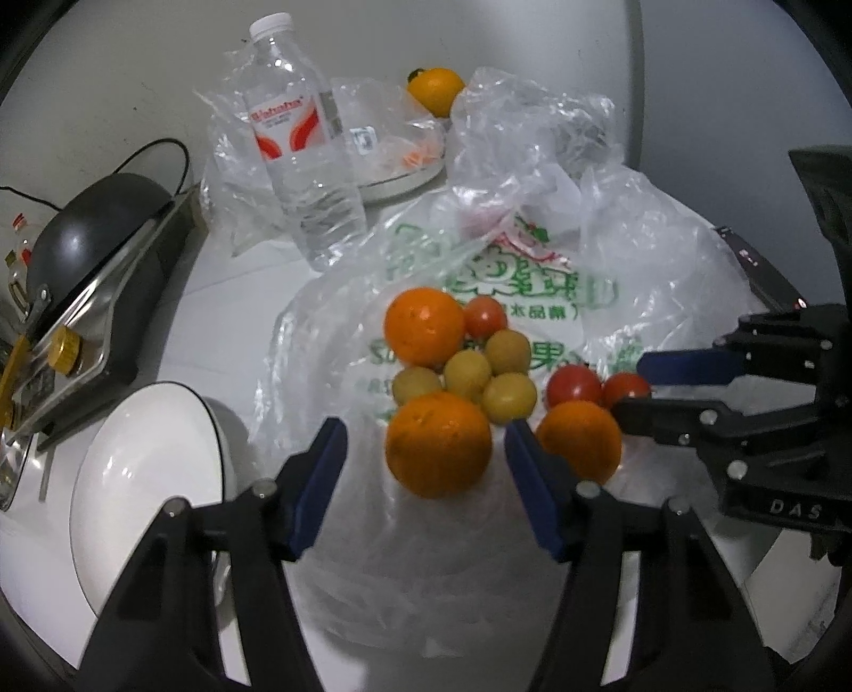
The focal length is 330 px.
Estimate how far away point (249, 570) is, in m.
0.05
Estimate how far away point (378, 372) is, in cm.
18.7
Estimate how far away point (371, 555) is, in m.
0.12
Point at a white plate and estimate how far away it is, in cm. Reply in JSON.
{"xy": [158, 447], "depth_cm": 16.1}
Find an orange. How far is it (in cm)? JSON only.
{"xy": [439, 436], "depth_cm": 11.6}
